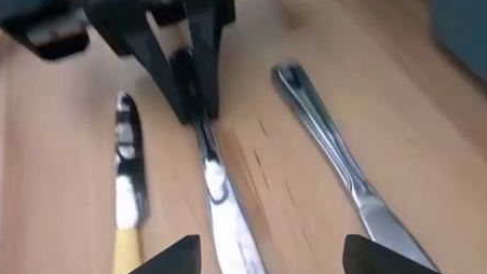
Reading the image line by line, starting at the top like a page of text, which of the thin silver knife at (388, 231) or the yellow-handled knife at (131, 182) comes later?
The thin silver knife.

Treating the image as a 2D array with row 0 at the bottom, is the yellow-handled knife at (131, 182) in a higher-numbered row than the thin silver knife at (388, 231)?
Yes.

If the camera photo were rotated 360 degrees, which side of the yellow-handled knife at (131, 182) would the thin silver knife at (388, 231) appear on: right or left?
Right.

The thin silver knife at (388, 231) would fall on which page of a book spread, right or left, if the image is printed as-is?
Right.

